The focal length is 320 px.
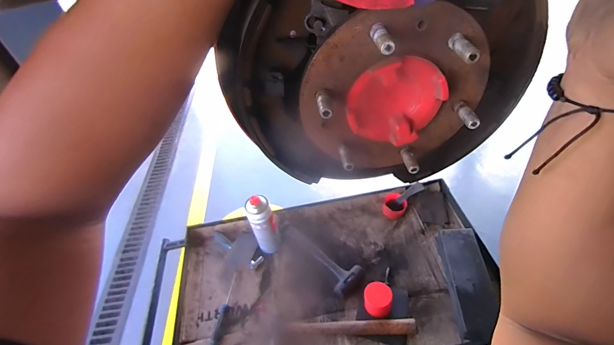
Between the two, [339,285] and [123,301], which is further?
[123,301]

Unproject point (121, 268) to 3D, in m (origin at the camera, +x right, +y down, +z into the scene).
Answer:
(-1.144, 0.591, 1.949)

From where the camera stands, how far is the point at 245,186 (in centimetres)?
244.4

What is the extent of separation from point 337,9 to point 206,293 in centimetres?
79.7

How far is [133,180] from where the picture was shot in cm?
237.7

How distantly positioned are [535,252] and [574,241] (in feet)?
0.103

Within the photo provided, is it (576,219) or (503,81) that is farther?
(503,81)

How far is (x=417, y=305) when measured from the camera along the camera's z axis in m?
0.768

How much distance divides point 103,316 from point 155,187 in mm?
983

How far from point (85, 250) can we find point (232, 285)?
0.668 meters

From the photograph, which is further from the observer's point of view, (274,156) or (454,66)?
(274,156)

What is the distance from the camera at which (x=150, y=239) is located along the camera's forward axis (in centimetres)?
208.4

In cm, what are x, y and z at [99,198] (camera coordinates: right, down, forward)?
(-15.8, 2.0, 24.1)

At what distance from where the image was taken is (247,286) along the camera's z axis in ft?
2.824

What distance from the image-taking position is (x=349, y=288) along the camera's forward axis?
80.7 cm

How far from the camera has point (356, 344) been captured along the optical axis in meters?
0.716

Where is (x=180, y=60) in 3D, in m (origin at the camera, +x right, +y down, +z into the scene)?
(-0.088, -0.078, 0.220)

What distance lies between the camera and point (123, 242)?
2.018 m

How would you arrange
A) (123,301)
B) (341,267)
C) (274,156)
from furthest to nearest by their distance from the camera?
(123,301), (341,267), (274,156)

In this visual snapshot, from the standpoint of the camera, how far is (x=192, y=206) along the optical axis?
7.659ft

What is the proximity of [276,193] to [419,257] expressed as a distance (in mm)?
1663

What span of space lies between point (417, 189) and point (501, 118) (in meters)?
0.580

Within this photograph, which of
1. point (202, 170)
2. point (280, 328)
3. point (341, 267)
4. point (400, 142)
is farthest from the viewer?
point (202, 170)
